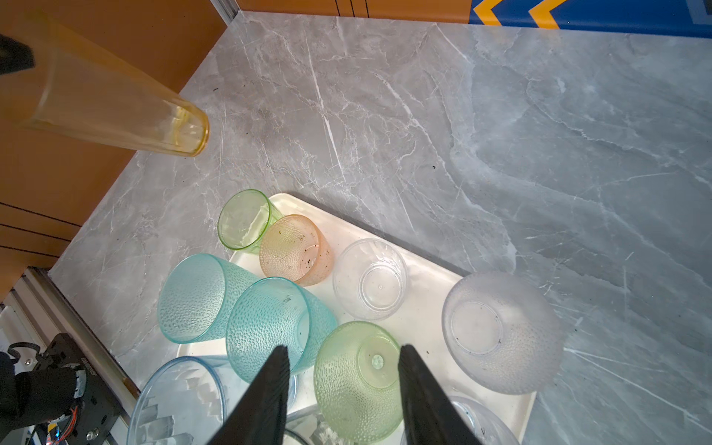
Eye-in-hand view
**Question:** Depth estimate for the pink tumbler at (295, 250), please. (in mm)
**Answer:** 270 mm

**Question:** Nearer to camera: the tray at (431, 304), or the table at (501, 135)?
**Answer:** The tray

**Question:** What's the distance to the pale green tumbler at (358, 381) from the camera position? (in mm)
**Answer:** 193 mm

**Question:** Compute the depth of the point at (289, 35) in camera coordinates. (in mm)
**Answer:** 553 mm

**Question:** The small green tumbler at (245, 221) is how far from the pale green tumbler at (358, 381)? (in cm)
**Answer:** 21.1 cm

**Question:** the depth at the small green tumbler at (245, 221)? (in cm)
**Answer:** 30.9 cm

